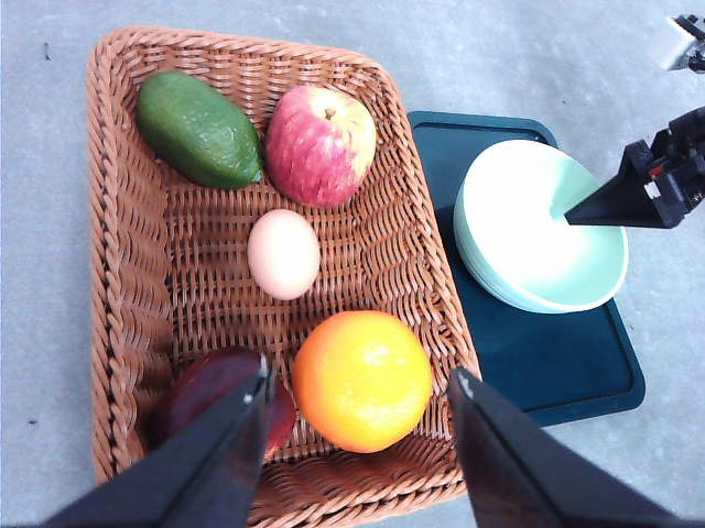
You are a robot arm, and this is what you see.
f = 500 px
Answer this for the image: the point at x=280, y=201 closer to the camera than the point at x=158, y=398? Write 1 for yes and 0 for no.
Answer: 0
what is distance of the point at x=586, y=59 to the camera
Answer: In camera coordinates, the point at x=586, y=59 has a depth of 56.6 centimetres.
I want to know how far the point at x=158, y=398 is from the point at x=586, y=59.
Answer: Measured point to point, the point at x=158, y=398 and the point at x=586, y=59 are 55.6 centimetres apart.
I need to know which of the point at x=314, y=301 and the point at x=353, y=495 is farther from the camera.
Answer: From the camera's viewpoint, the farther of the point at x=314, y=301 and the point at x=353, y=495 is the point at x=314, y=301.
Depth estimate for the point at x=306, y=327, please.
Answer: The distance between the lens and the point at x=306, y=327 is 32.4 centimetres.
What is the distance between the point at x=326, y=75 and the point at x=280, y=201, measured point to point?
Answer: The point at x=326, y=75 and the point at x=280, y=201 sit about 9.7 centimetres from each other.
